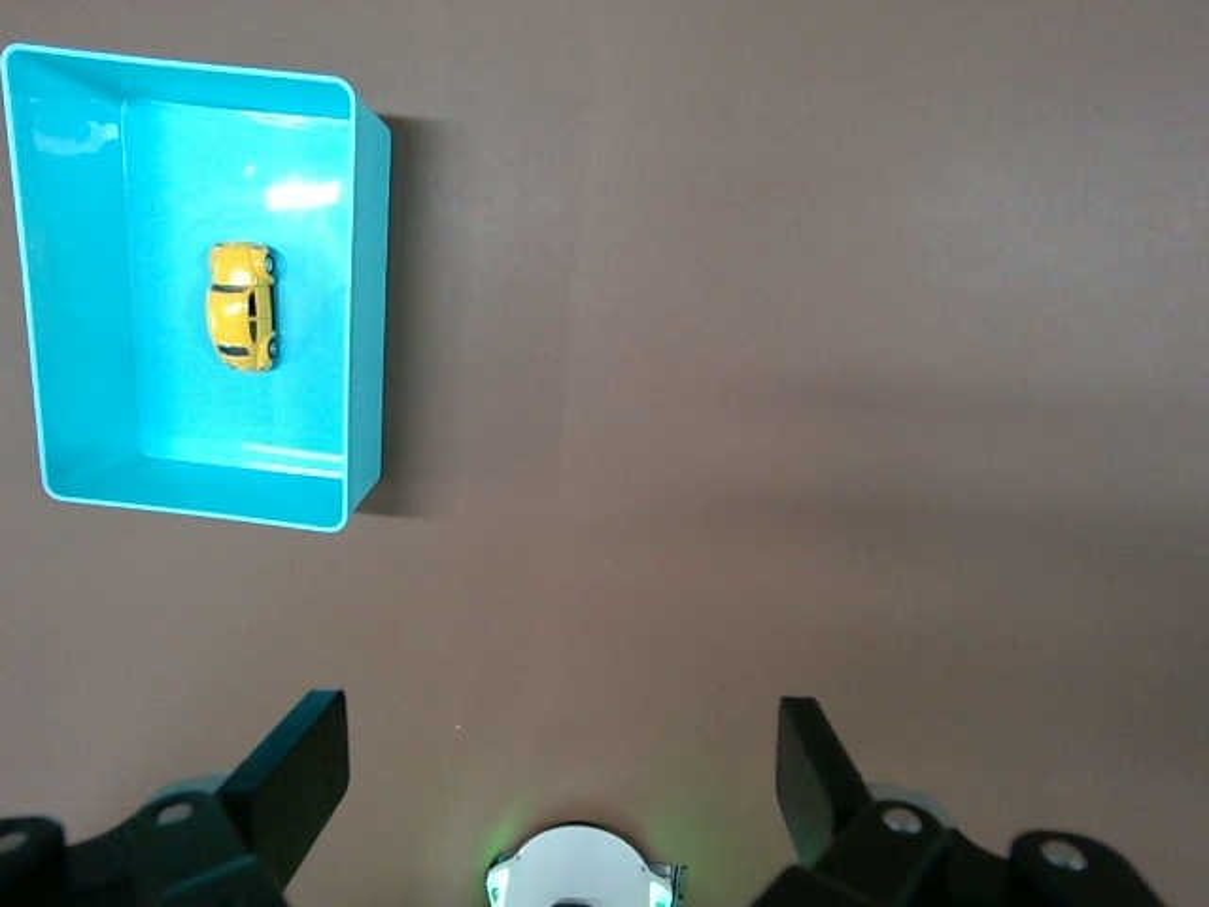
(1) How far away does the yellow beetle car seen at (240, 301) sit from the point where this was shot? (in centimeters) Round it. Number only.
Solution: 58
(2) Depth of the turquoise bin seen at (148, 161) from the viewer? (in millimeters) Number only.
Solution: 594
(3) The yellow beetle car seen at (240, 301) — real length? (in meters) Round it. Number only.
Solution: 0.10
